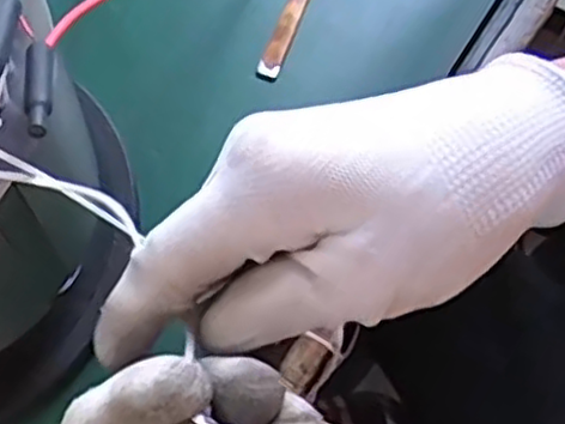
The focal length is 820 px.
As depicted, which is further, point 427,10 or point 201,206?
point 427,10

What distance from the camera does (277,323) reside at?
22.3cm

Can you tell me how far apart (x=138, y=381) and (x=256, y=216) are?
0.05m

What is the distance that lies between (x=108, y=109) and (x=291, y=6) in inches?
4.42

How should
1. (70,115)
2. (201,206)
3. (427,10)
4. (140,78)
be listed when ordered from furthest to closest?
(427,10), (140,78), (70,115), (201,206)

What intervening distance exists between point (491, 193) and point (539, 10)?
0.901 ft

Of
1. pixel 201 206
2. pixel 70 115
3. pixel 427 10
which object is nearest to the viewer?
pixel 201 206

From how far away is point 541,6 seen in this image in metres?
0.46

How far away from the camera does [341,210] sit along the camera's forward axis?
0.681 feet

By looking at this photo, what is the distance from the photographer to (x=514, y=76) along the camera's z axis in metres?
0.24

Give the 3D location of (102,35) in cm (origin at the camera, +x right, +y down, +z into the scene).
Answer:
(-9.3, -9.1, 41.4)

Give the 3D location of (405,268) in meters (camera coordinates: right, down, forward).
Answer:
(0.029, 0.014, 0.212)

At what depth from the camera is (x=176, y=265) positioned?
0.21 metres

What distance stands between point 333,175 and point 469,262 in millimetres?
42

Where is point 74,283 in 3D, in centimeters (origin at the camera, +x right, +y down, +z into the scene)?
(-9.3, 3.2, 35.9)

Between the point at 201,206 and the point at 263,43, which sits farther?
the point at 263,43

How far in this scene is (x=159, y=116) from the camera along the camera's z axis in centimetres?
41.0

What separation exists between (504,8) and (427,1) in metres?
0.04

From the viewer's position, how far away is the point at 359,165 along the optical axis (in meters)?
0.20

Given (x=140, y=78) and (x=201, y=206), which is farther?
(x=140, y=78)

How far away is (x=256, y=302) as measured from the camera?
222mm

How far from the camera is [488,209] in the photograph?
215mm

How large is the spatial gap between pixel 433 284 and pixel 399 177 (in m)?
0.03
